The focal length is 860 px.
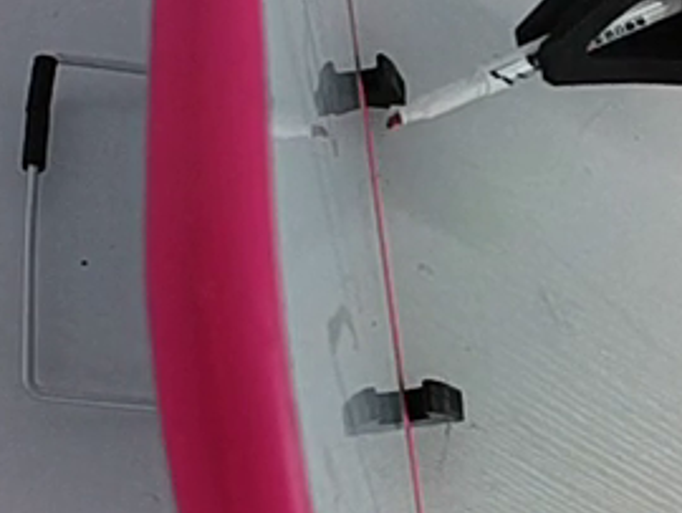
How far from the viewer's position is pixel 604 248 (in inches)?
16.27

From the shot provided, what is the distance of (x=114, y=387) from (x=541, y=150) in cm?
24.2

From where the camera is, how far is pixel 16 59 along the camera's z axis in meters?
0.37

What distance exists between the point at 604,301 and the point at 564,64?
17.1cm

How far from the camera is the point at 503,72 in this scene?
264 mm

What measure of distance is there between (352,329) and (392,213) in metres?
0.07

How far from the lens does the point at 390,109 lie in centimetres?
41.0

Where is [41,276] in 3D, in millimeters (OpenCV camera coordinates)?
(-122, 10, 337)

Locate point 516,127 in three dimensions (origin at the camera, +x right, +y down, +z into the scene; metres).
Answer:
(0.090, -0.066, 0.432)

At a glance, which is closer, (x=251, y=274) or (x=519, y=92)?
(x=251, y=274)

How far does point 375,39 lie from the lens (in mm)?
433

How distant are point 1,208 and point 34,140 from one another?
33 millimetres

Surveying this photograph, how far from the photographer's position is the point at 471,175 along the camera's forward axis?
1.351 ft

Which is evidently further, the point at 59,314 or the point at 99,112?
the point at 99,112

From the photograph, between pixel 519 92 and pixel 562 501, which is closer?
pixel 562 501

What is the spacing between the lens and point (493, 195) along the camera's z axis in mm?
410

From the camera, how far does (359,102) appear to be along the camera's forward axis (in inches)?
16.17

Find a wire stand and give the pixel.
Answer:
(31, 248)
